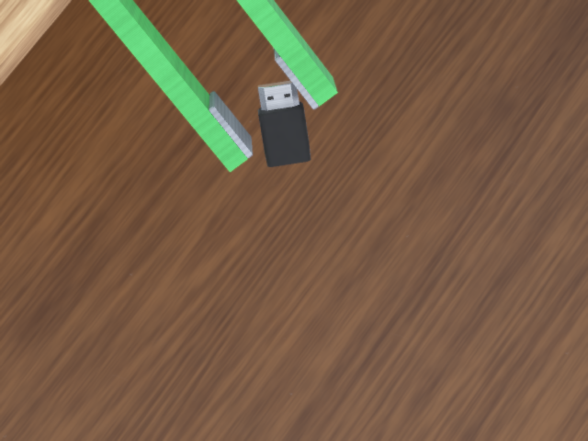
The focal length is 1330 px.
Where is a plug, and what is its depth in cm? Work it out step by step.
Location: (283, 125)
Edges: (276, 83), (289, 164)
Apparent size = sqrt((289 - 276)^2 + (164 - 83)^2) = 82 px
True size: about 3.0 cm
Distance = focal length * true size / apparent size = 1330 * 3.0 / 82 = 48.7 cm
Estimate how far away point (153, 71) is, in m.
0.47
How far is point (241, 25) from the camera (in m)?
1.51
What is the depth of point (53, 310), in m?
1.43
